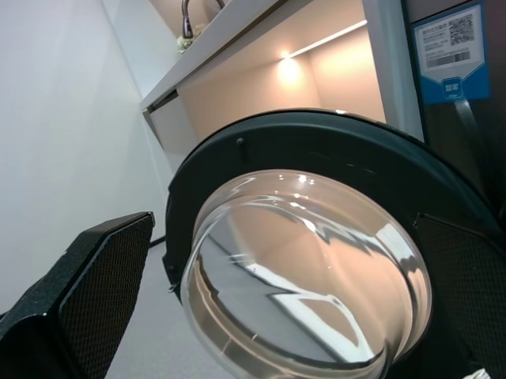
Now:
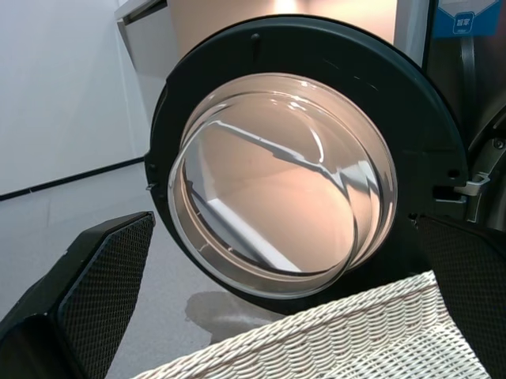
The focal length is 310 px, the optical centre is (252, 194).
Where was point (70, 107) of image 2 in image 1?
[111, 195]
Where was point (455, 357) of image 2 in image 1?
out of view
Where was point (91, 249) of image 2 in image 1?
on the gripper
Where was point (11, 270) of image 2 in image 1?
hidden
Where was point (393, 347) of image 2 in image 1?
out of view
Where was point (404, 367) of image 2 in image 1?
out of view
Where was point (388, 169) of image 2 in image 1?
[410, 252]
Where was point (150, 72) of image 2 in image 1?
[176, 151]
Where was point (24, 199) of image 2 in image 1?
hidden
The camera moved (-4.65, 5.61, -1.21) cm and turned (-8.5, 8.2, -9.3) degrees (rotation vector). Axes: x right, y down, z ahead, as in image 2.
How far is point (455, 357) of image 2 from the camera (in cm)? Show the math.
Same point in image 1: out of view, so can't triangulate
Estimated depth ≈ 30.6 cm
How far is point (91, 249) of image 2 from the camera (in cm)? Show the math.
Same point in image 1: it moves with the camera, so can't triangulate
Estimated depth ≈ 7.8 cm
